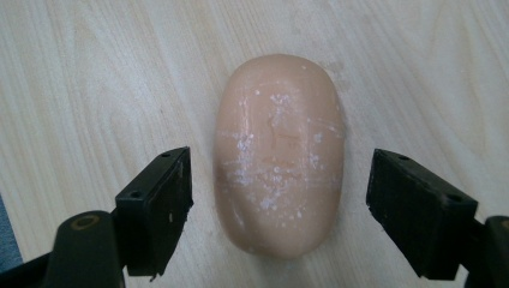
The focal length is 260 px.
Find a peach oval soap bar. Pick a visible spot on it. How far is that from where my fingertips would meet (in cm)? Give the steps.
Where the fingertips would meet: at (274, 159), depth ≈ 11.2 cm
Peach oval soap bar: at (277, 143), depth ≈ 10.8 cm
Ahead = object depth - fingertip depth = 10.8 - 11.2 = -0.4 cm
Right of the fingertips ≈ 0.1 cm
Down from the fingertips ≈ -0.7 cm
Straight-line distance = √(ahead² + right² + down²) = √((-0.4)² + 0.1² + (-0.7)²) = 0.8 cm
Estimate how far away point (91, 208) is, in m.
0.14
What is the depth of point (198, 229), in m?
0.13
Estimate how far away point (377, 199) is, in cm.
9.0
